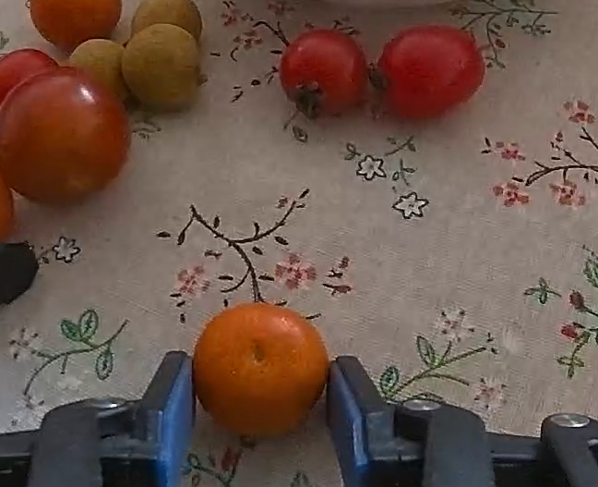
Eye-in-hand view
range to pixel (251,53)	24.6 cm.
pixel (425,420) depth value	10.2 cm.
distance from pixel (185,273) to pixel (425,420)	10.9 cm.
